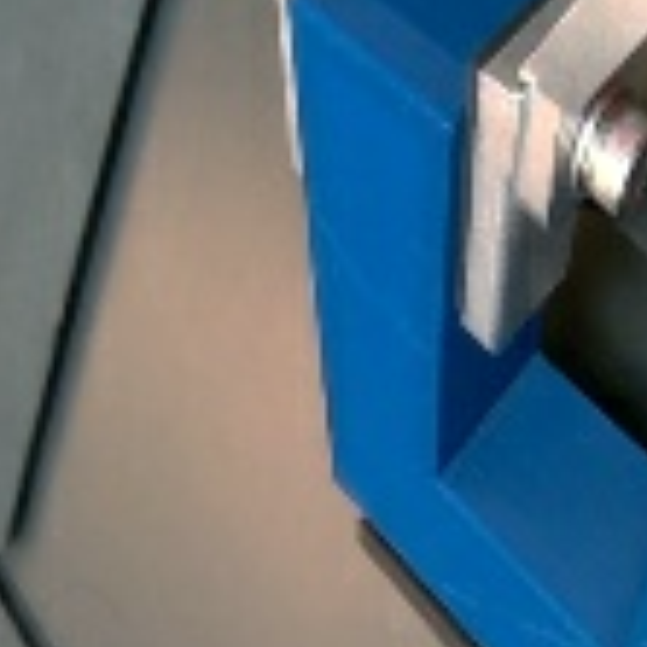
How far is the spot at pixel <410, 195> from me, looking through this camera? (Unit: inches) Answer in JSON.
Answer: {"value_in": 5.0}
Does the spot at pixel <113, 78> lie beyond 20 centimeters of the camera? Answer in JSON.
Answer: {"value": true}
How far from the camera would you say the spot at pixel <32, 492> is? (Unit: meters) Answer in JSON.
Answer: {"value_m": 0.355}
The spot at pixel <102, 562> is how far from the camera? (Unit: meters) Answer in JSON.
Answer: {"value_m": 0.329}
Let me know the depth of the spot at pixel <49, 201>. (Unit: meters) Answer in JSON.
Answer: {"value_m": 0.313}
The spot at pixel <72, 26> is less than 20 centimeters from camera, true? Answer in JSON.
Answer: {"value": false}
